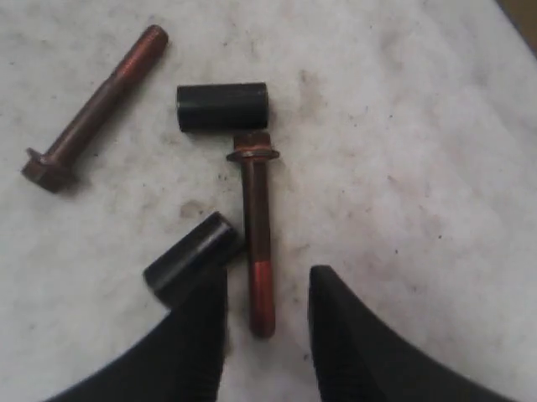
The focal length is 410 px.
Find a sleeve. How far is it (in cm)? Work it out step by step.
Pixel: (221, 105)
Edges: (177, 109), (268, 106)
Size in the image = √((268 − 177)² + (109 − 106)²) = 91 px
True size ≈ 3.3 cm
Depth = focal length × true size / size in the image = 410 × 3.3 / 91 = 14.9 cm
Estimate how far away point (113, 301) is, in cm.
15.4
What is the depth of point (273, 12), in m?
0.174
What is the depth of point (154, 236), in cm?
15.8
